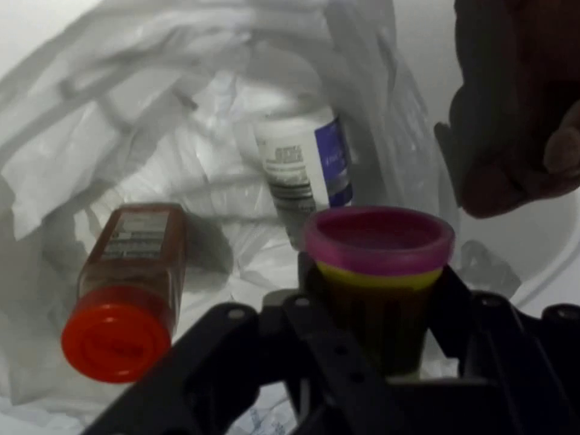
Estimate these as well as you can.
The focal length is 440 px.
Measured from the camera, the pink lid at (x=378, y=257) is 13.2 centimeters away.
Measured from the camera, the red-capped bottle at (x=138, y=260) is 20.3 centimeters away.
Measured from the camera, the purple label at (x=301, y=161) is 22.1 centimeters away.
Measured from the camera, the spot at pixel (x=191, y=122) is 23.8 centimeters away.
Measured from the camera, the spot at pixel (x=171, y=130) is 24.4 centimeters away.
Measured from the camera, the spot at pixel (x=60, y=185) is 20.3 centimeters away.
